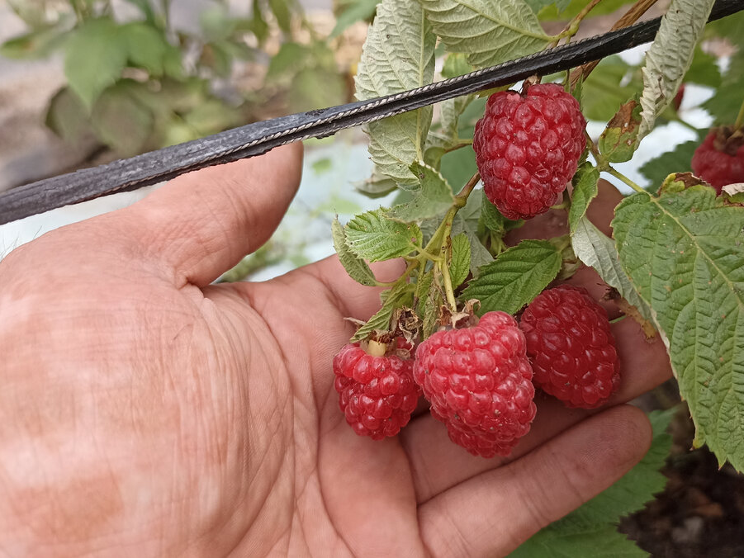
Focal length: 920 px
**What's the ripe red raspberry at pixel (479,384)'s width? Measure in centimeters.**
about 2 cm

